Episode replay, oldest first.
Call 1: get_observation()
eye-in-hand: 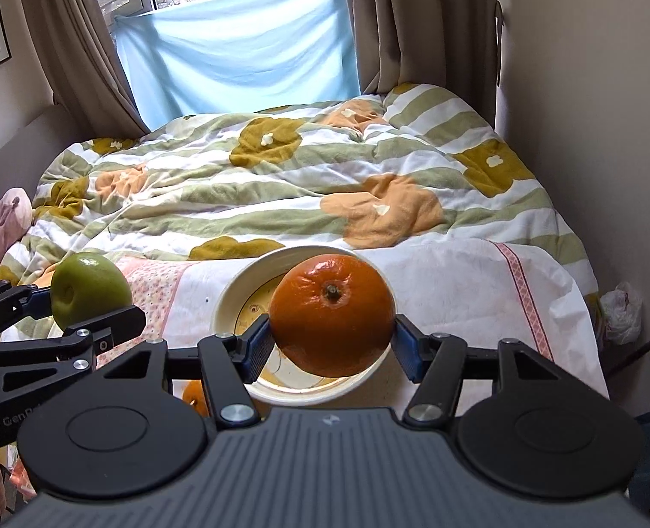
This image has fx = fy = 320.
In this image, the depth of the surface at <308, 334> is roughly 11.5 cm.
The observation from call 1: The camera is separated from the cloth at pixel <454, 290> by 35.7 cm.
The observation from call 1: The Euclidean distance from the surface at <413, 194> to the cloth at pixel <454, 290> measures 41.2 cm.
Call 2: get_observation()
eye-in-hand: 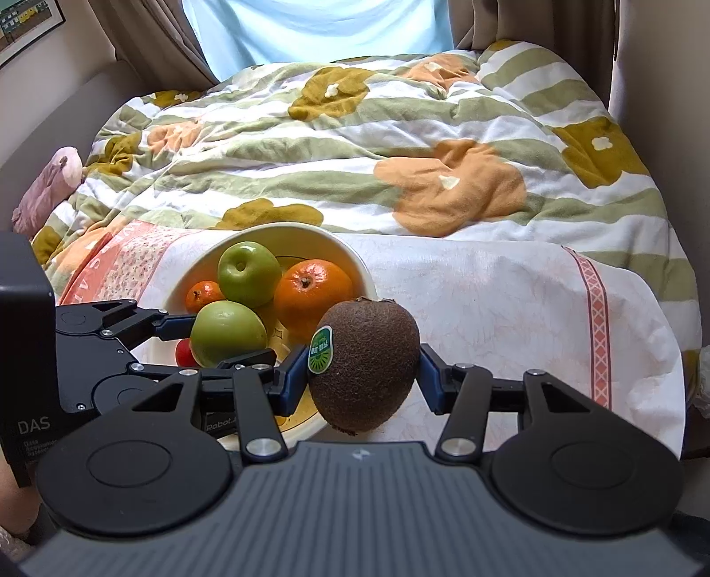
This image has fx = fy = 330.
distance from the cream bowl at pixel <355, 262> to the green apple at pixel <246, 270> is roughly 8.2 cm
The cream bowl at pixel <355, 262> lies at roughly 24.3 cm from the camera.
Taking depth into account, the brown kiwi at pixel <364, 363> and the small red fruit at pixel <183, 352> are 18.9 cm apart.
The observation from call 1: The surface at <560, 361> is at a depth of 26.8 cm.
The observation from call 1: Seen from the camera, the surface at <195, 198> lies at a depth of 84.5 cm.
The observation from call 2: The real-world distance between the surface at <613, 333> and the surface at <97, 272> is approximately 60.4 cm.
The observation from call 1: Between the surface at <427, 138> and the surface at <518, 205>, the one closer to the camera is the surface at <518, 205>.
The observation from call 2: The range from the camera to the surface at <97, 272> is 37.4 cm.
